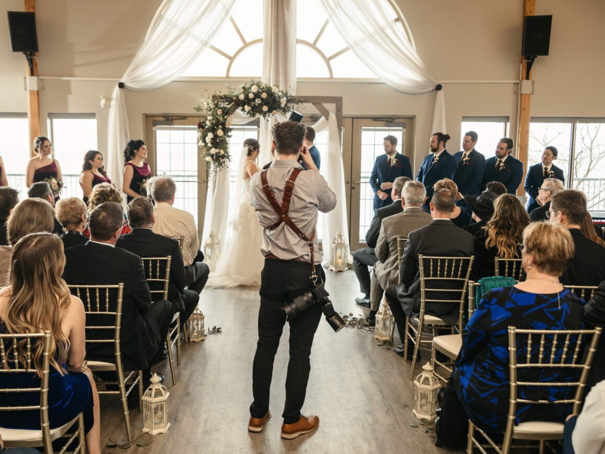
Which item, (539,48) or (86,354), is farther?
(539,48)

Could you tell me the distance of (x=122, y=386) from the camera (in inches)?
121

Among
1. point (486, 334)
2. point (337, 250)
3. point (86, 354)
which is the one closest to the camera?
point (486, 334)

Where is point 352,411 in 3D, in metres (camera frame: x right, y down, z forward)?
(0.30, 1.11, 3.49)

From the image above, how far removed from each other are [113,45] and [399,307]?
6060 mm

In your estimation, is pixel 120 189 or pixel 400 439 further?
pixel 120 189

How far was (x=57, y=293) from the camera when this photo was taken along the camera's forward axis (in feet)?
7.43

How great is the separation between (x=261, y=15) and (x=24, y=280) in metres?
7.04

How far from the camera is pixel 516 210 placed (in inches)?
147

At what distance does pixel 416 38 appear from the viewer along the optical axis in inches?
332

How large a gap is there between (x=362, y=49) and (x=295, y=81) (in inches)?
41.7

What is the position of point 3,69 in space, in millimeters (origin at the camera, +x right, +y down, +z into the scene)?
(-4284, -2261, 8160)

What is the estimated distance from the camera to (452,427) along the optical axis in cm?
299

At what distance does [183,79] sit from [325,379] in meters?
5.75

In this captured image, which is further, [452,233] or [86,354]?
[452,233]

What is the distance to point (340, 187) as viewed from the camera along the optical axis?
7.66 meters

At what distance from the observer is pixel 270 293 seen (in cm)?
303

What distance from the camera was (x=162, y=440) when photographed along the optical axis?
10.2ft

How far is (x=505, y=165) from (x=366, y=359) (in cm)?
432

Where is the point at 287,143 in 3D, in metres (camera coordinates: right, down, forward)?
(-0.08, -0.42, 2.92)

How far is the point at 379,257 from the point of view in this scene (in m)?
4.77

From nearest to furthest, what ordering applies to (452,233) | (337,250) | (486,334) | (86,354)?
(486,334)
(86,354)
(452,233)
(337,250)

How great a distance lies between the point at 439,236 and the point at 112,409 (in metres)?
2.36
